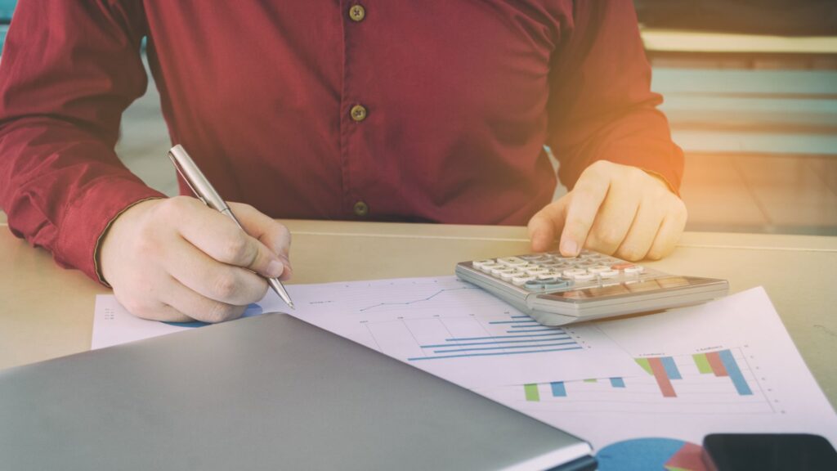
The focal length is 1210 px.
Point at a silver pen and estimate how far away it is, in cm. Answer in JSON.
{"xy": [212, 201], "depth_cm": 69.4}
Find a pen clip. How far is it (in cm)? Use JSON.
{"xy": [185, 177], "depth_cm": 69.8}
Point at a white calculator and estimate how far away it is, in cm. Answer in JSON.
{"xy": [584, 286], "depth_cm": 66.4}
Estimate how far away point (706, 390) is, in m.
0.564
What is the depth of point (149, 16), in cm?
92.5
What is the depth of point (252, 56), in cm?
91.0
